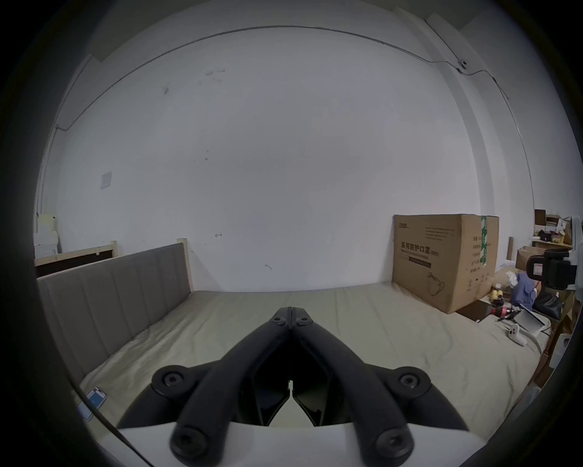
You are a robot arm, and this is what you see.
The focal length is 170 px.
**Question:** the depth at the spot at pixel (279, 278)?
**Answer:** 1141 mm

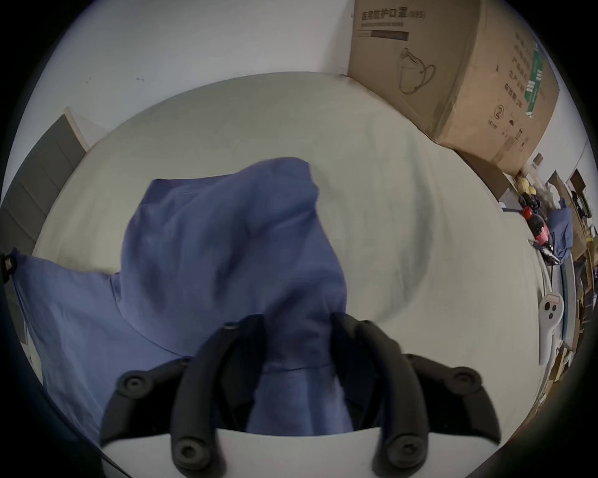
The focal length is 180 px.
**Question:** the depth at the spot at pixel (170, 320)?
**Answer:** 99 mm

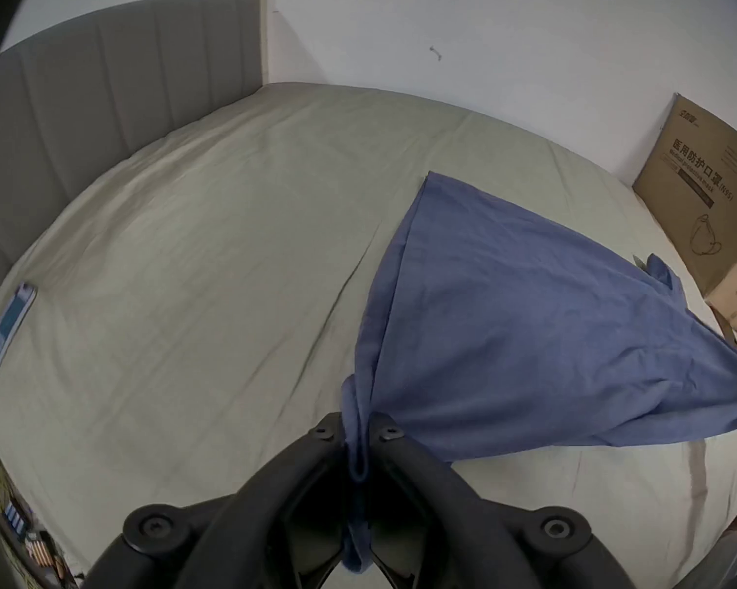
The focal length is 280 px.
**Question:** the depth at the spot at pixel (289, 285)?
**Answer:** 236 mm

